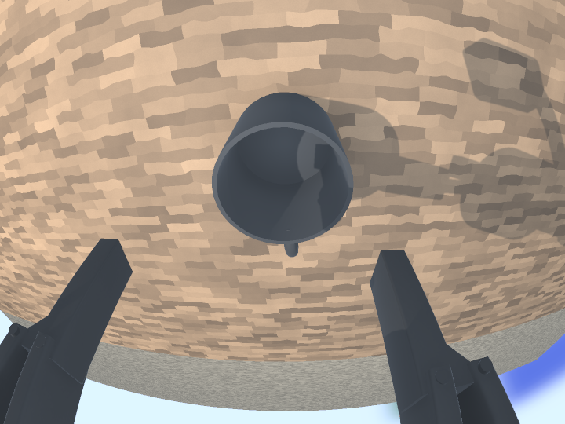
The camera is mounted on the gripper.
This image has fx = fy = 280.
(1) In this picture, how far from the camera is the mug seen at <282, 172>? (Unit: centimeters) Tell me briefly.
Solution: Somewhere near 24.4 centimetres.
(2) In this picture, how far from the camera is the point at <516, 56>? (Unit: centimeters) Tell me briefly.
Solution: Somewhere near 16.4 centimetres.
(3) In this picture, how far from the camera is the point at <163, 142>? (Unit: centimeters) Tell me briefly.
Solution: Somewhere near 23.2 centimetres.
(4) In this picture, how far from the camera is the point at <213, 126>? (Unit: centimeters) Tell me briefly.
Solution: Somewhere near 22.4 centimetres.
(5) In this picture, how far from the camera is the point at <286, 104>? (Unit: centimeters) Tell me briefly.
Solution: Somewhere near 17.4 centimetres.
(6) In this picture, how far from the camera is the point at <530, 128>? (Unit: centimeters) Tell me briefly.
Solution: Somewhere near 20.3 centimetres.
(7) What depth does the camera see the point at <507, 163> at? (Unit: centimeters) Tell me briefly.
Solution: The depth is 23.0 centimetres.
